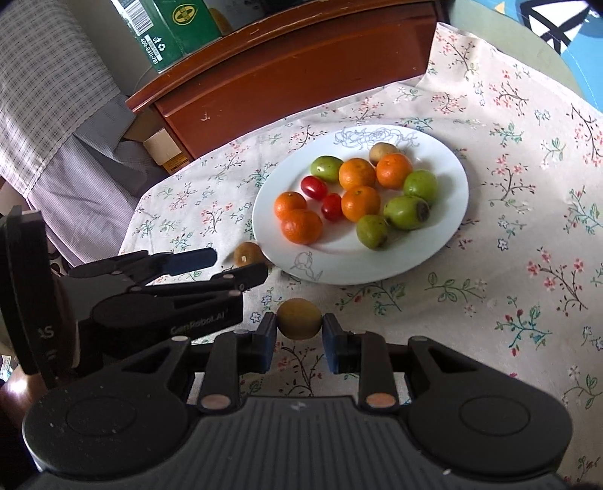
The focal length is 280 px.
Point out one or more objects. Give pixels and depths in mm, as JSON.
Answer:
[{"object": "loose brown fruit", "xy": [247, 254], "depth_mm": 235}, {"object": "white plate", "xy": [448, 225], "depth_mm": 186}]

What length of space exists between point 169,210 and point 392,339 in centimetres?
35.5

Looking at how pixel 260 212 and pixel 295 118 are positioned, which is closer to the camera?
pixel 260 212

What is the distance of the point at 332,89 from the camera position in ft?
1.129

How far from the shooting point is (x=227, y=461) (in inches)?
1.54

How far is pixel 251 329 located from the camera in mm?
215

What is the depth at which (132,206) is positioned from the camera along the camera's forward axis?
53.7 centimetres

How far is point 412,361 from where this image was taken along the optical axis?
0.079 metres

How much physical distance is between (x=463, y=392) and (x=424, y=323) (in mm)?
120

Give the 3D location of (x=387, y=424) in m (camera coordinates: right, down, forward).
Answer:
(0.019, 0.035, 0.048)

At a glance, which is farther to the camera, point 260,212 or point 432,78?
point 432,78

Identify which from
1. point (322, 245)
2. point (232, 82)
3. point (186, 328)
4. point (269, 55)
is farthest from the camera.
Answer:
point (232, 82)

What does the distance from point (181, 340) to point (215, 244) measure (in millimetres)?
217

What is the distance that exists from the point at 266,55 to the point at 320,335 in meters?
0.337

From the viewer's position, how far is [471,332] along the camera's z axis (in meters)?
0.148

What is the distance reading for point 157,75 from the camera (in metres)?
0.301

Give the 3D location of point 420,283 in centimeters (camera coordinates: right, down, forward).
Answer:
(8.6, 2.1, 18.3)

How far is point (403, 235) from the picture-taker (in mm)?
202
